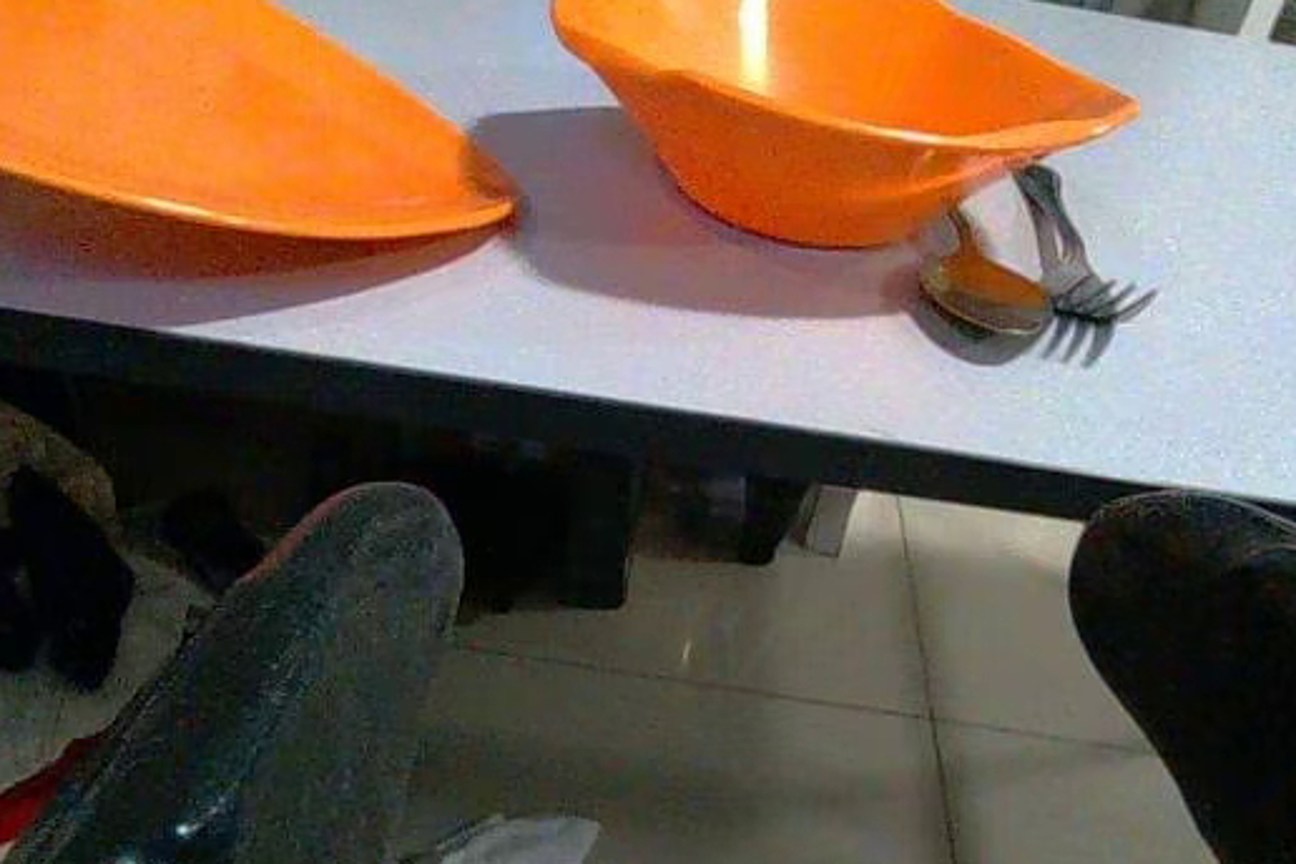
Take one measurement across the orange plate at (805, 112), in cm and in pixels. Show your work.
True size ≈ 13.4 cm
Edge pixels: (618, 95), (1090, 139)
Size in pixels = √((1090 - 618)² + (139 - 95)²) = 474 px
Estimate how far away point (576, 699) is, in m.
0.904
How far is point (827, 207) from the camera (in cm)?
29.8
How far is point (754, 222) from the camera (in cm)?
31.6
